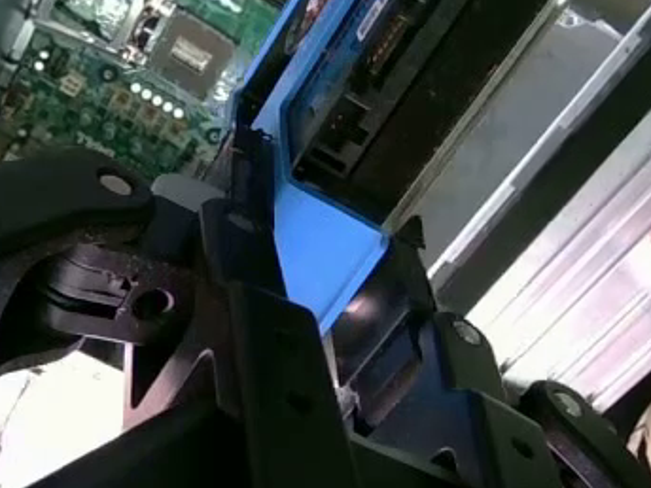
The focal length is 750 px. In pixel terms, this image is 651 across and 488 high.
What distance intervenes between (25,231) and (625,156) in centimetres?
48.8

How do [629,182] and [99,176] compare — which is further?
[629,182]

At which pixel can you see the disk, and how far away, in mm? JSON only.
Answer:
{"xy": [445, 2], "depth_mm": 139}

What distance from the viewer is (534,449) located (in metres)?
0.097

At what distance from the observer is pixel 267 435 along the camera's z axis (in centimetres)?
7.5

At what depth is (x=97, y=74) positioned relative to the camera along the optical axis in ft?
1.457

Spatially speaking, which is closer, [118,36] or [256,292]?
[256,292]

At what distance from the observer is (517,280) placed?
1.806ft

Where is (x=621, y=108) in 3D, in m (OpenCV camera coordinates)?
(0.119, -0.054, 0.311)

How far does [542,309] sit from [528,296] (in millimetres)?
16

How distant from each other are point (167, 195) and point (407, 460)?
5.6cm

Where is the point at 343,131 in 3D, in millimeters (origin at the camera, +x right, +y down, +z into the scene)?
(3, -22, 146)

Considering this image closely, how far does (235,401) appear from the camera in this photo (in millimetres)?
80

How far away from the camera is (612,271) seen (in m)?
0.552

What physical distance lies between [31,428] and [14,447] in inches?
0.92

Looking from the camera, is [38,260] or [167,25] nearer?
[38,260]

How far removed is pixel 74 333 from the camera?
4.05 inches

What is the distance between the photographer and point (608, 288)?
0.557 m
